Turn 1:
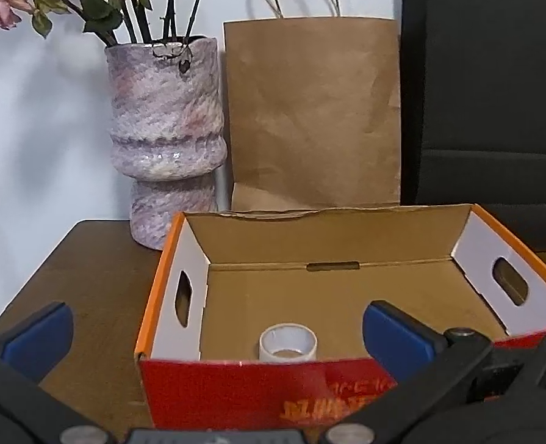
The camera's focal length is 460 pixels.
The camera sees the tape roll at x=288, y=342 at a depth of 35.3 centimetres.
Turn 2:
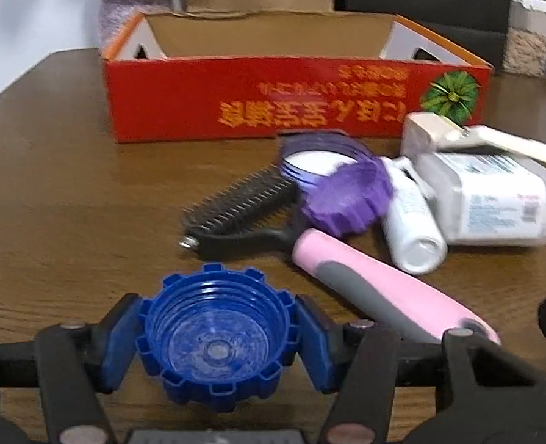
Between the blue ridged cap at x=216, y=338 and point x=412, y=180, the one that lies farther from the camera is point x=412, y=180.
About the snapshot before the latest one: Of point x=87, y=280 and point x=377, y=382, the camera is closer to point x=377, y=382.
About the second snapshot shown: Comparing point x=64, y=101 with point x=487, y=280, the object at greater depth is point x=64, y=101.
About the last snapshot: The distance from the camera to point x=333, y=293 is 22.3 centimetres.
